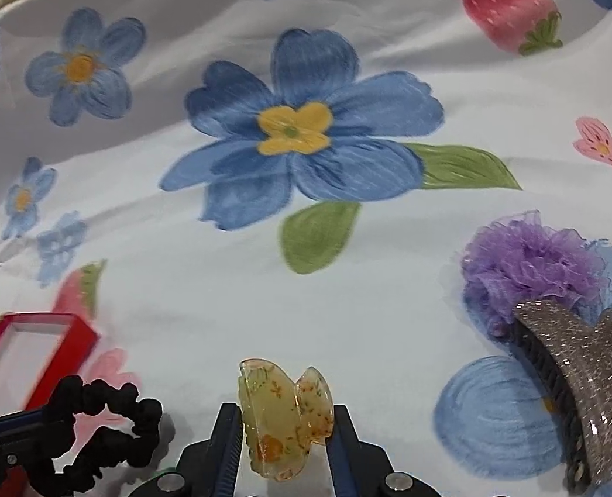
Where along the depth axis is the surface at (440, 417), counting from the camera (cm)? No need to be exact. 14cm.
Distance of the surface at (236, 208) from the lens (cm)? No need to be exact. 29cm.
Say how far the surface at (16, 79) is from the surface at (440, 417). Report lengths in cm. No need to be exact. 60cm.
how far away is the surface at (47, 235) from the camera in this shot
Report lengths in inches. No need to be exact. 15in.
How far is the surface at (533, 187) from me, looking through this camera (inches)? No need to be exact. 9in.
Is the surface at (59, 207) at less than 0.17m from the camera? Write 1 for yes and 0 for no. 0
